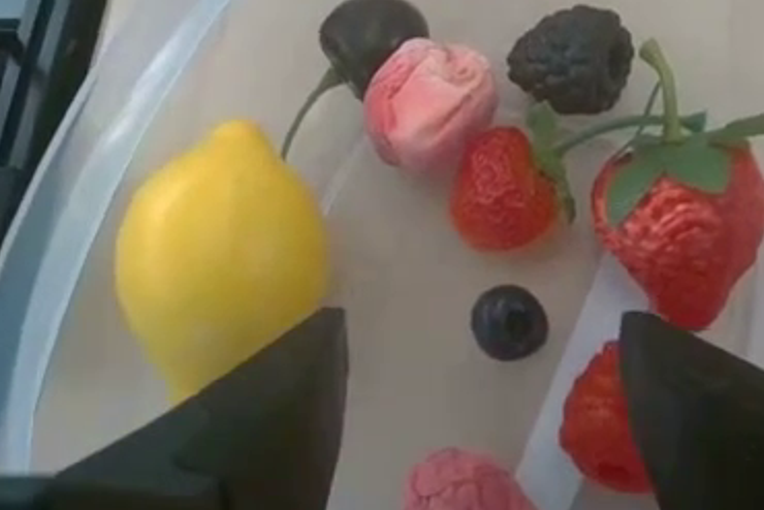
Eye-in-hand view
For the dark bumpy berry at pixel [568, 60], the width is 2.6 cm.
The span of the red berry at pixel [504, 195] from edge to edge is 2.1 cm.
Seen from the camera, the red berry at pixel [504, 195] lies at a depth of 13.2 cm.
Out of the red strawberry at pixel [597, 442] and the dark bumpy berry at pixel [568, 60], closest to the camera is the red strawberry.
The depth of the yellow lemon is 13.0 cm.
